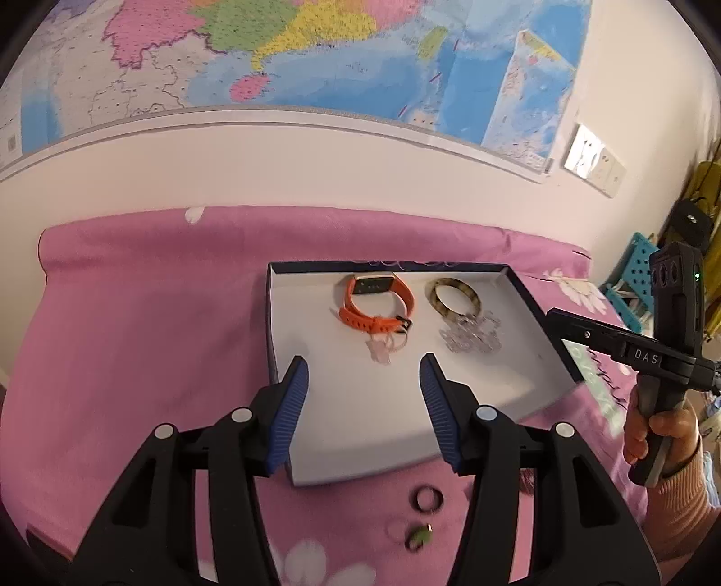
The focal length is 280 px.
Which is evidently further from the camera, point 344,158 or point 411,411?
point 344,158

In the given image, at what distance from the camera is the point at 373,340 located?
236 millimetres

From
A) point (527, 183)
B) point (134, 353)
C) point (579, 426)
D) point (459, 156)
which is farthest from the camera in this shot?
point (527, 183)

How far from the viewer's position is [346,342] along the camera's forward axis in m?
0.231

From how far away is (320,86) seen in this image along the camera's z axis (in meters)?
0.213

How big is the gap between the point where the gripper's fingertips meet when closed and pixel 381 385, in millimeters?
90

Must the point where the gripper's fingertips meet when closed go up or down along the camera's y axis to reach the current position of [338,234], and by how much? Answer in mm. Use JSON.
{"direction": "up", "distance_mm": 100}

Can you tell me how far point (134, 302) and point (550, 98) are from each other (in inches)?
22.26

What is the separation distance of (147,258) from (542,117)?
541mm

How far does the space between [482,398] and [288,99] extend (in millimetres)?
334

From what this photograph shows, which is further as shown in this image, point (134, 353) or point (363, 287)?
point (363, 287)

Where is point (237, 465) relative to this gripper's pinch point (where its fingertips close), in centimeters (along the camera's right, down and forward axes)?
(-3.1, 0.9, -7.6)

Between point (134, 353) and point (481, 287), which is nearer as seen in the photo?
point (134, 353)

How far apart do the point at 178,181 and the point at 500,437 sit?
0.338 metres

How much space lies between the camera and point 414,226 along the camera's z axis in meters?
0.341

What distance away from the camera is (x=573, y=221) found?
43.5cm

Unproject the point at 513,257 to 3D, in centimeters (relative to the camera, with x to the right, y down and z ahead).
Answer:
(25.5, -5.7, 41.7)

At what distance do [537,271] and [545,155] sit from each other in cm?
23.0

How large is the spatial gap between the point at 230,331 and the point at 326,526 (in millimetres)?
169

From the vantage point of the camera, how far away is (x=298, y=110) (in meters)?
0.226

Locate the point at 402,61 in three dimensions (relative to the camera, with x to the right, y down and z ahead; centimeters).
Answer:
(4.0, -23.2, 20.7)

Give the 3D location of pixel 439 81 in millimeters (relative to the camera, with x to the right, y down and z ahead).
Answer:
(82, -226, 228)

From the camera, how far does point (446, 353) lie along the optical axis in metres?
0.247

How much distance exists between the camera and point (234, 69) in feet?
0.576

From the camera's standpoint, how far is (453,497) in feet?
0.498

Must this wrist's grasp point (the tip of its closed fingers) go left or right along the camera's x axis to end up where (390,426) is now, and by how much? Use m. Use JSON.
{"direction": "right", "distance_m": 0.020}

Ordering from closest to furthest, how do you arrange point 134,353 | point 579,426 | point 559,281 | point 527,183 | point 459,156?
point 134,353, point 579,426, point 459,156, point 527,183, point 559,281
